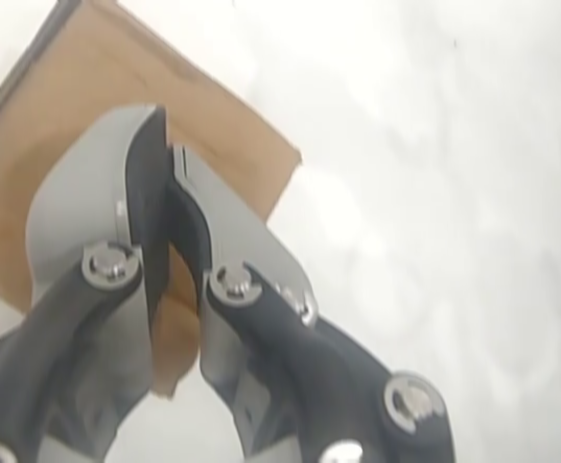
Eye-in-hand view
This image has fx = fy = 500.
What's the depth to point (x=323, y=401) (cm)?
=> From where the picture was taken, point (x=323, y=401) is about 7.5 cm away.
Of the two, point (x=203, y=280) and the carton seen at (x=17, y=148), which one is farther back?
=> Of point (x=203, y=280) and the carton seen at (x=17, y=148), the camera is farther from the carton seen at (x=17, y=148).
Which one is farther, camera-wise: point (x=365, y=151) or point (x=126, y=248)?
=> Between point (x=365, y=151) and point (x=126, y=248), the object deeper in the scene is point (x=365, y=151).
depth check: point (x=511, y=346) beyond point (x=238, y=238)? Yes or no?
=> yes
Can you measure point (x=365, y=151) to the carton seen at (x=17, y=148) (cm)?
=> The real-world distance between point (x=365, y=151) and the carton seen at (x=17, y=148) is approximately 20.4 cm.
